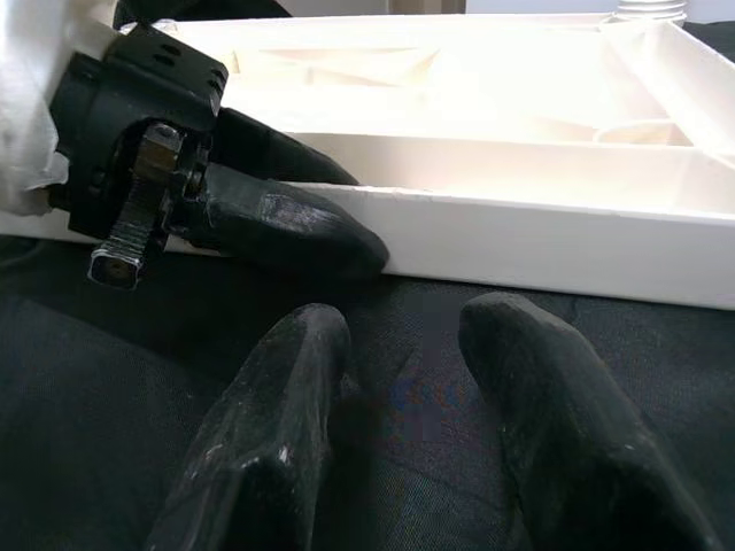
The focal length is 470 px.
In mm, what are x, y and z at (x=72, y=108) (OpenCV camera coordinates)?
(-70, -38, 109)

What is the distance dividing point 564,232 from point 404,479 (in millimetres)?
77

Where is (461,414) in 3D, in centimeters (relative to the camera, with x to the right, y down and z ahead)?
(2.3, 3.6, 11.6)

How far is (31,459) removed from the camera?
0.119 metres

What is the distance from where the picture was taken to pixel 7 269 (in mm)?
182

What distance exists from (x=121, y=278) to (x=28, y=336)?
0.228 feet

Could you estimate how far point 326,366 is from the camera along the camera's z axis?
0.077m

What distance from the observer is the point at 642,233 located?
122 millimetres

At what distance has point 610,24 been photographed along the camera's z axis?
0.285 meters

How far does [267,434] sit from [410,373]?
73 mm

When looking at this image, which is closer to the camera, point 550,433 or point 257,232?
point 550,433

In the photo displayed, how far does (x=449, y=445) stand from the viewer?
0.359ft

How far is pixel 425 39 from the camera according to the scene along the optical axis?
31.7 centimetres

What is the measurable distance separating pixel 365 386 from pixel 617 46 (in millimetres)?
258

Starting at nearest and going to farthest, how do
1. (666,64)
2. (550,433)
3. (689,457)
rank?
(550,433)
(689,457)
(666,64)

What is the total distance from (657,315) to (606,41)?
211 mm

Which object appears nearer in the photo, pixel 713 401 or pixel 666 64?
pixel 713 401

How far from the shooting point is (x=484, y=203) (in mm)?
128

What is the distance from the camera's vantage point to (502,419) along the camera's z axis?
0.276 ft

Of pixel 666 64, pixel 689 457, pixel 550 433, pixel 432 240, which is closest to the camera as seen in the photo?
pixel 550 433

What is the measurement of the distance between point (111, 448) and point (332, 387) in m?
0.078

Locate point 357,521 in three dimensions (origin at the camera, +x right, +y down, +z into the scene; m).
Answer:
(-0.002, 0.052, 0.096)
